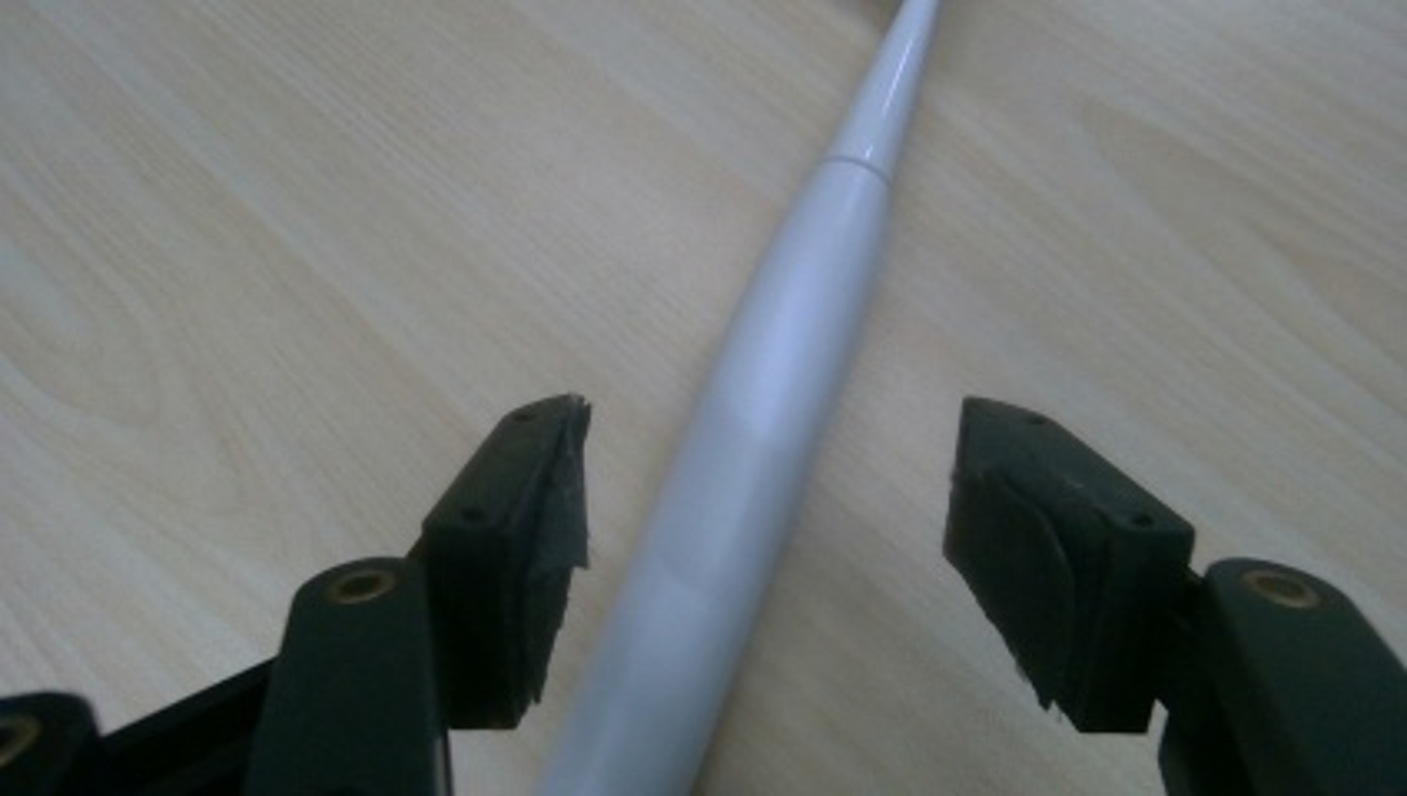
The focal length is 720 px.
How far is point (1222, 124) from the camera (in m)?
0.164
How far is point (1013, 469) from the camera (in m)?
0.082
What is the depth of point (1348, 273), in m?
0.155
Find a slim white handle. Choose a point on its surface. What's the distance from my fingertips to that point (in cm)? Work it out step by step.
Where the fingertips would meet: at (759, 439), depth ≈ 11.2 cm
Slim white handle: at (632, 744), depth ≈ 12.9 cm
Forward = object depth − fingertip depth = 12.9 − 11.2 = 1.7 cm
Right of the fingertips ≈ -2.1 cm
Down from the fingertips ≈ 5.6 cm
Distance = √(forward² + right² + down²) = √(1.7² + (-2.1)² + 5.6²) = 6.2 cm
